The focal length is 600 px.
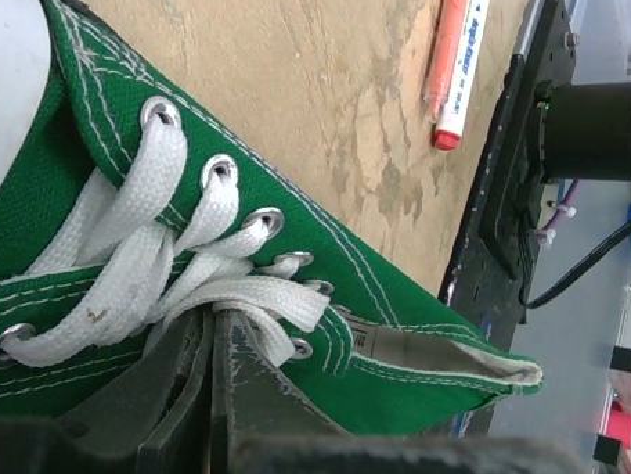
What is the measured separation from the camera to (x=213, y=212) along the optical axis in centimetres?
11.8

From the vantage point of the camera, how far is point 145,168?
0.10 meters

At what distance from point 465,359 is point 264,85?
111mm

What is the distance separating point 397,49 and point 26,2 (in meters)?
0.21

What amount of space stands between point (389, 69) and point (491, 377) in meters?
0.14

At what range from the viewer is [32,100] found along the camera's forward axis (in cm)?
8.5

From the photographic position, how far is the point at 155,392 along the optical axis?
8.5 cm

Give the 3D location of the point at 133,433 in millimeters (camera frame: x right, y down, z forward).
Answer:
(-22, 24, 70)

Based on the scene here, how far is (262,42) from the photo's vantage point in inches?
7.64

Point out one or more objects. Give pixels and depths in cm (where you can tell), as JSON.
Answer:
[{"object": "green sneaker", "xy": [54, 169], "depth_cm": 9.3}, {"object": "laces", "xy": [134, 241]}, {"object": "marker", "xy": [457, 17], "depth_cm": 29.9}]

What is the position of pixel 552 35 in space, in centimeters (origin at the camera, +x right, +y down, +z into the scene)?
(16.4, -14.1, 43.1)

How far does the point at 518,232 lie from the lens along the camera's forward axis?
15.95 inches

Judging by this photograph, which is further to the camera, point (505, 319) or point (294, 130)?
point (505, 319)

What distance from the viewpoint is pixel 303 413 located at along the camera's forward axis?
3.24 inches

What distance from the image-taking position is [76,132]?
0.10m

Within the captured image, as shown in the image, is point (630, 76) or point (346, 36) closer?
point (346, 36)

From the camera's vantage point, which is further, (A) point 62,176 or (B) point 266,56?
(B) point 266,56

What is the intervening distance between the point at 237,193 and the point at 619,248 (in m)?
0.73
